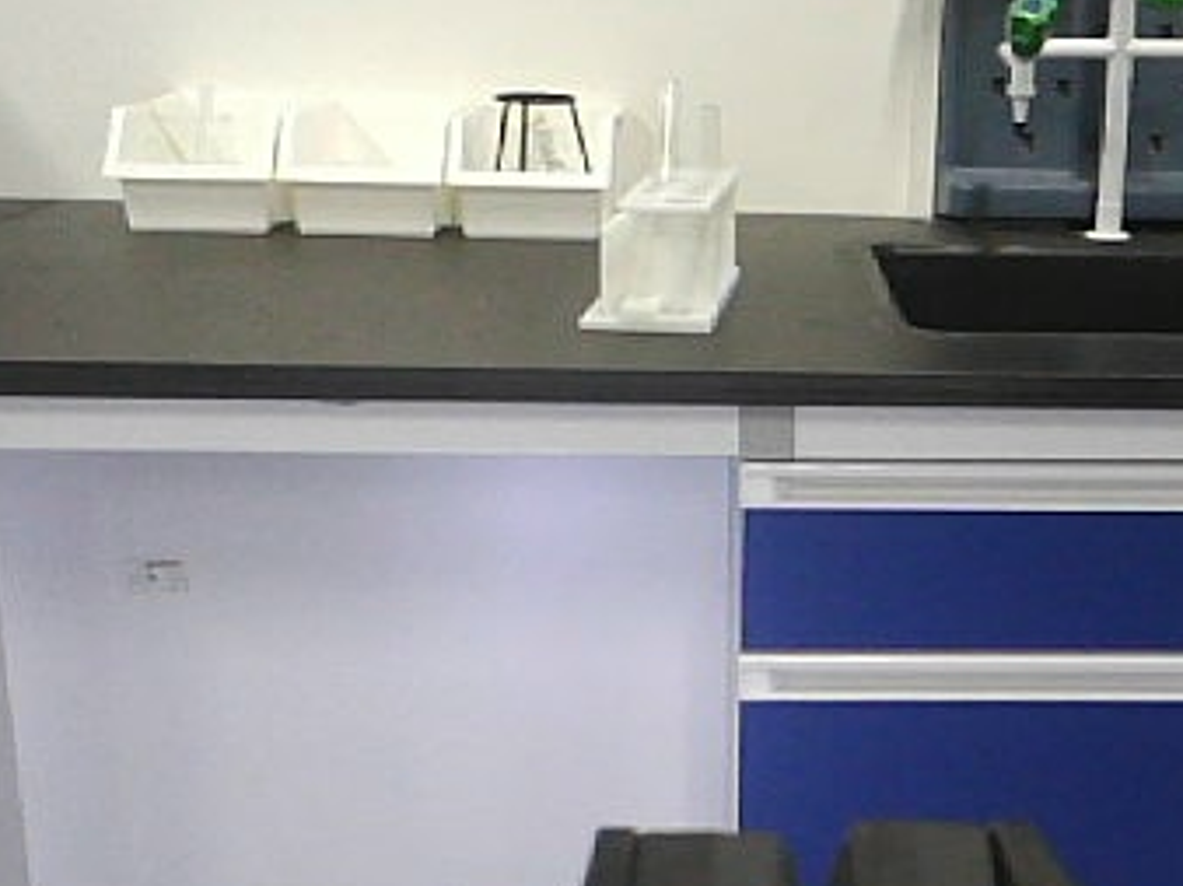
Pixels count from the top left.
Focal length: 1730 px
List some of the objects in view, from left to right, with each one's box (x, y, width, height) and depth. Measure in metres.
- white plastic container: [102, 88, 185, 147]; 1.726 m
- white plastic container: [276, 95, 172, 143]; 1.858 m
- white plastic container: [448, 102, 192, 140]; 1.659 m

